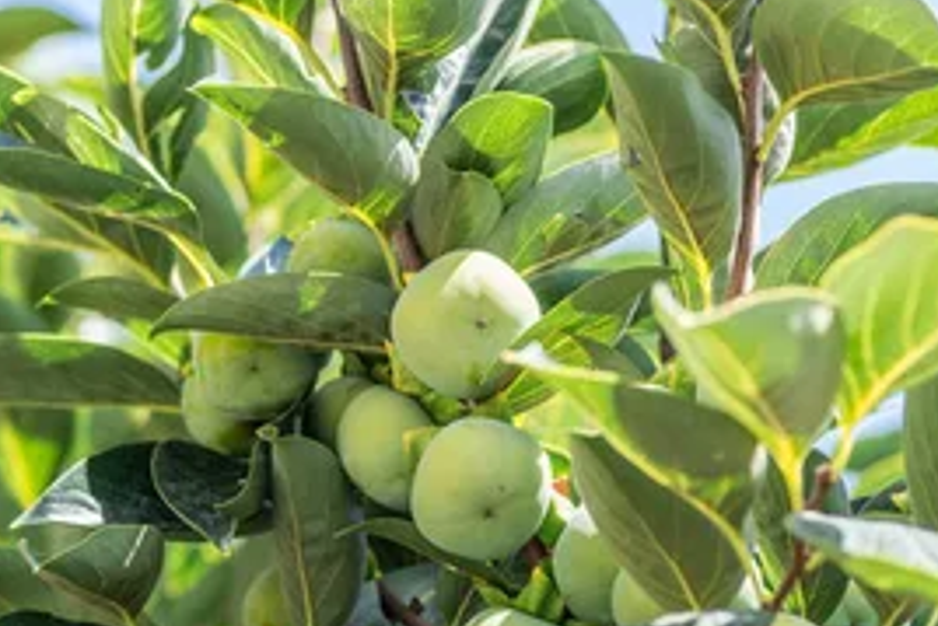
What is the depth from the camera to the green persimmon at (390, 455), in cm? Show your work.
Edge pixels: (401, 392), (365, 498)
True span across the view ~ 4.0 cm
Span in the image = sqrt((401 - 365)**2 + (498 - 392)**2) = 112 px
Focal length ~ 2240 px
Depth = focal length * true span / span in the image = 2240 * 4.0 / 112 = 80.0 cm
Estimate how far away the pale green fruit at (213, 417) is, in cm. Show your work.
Edge pixels: (181, 386), (248, 445)
True span across the view ~ 3.4 cm
Span in the image = sqrt((248 - 181)**2 + (445 - 386)**2) = 89 px
Depth = focal length * true span / span in the image = 2240 * 3.4 / 89 = 85.6 cm
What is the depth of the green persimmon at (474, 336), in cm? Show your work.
Edge pixels: (501, 258), (422, 388)
True span across the view ~ 5.0 cm
Span in the image = sqrt((501 - 422)**2 + (388 - 258)**2) = 152 px
Depth = focal length * true span / span in the image = 2240 * 5.0 / 152 = 73.7 cm
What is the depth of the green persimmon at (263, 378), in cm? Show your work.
Edge pixels: (192, 370), (319, 370)
True span across the view ~ 4.7 cm
Span in the image = 319 - 192 = 127 px
Depth = focal length * true span / span in the image = 2240 * 4.7 / 127 = 82.9 cm
